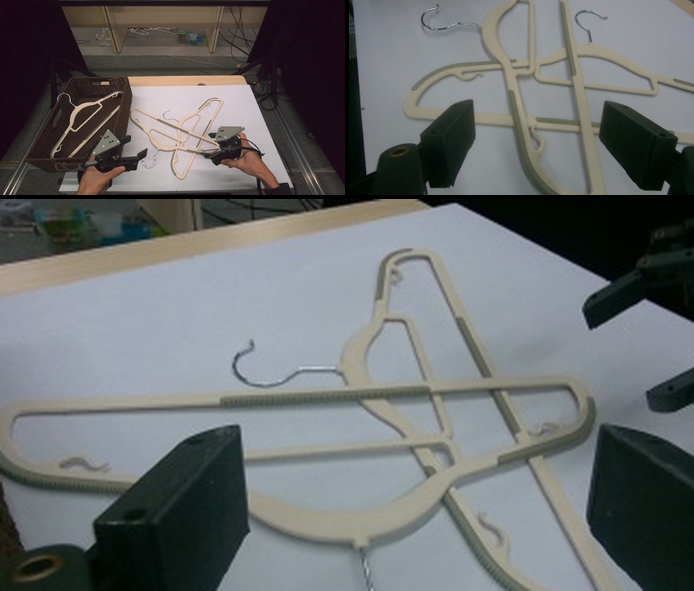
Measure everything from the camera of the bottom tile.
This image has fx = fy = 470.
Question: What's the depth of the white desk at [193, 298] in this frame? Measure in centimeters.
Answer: 42.3 centimeters

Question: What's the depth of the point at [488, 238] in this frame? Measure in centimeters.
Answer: 59.3 centimeters

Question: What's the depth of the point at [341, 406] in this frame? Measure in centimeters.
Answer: 33.8 centimeters

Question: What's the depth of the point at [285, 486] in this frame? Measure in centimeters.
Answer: 28.0 centimeters

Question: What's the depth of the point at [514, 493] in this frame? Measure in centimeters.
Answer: 29.1 centimeters

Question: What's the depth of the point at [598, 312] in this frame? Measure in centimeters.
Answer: 29.7 centimeters

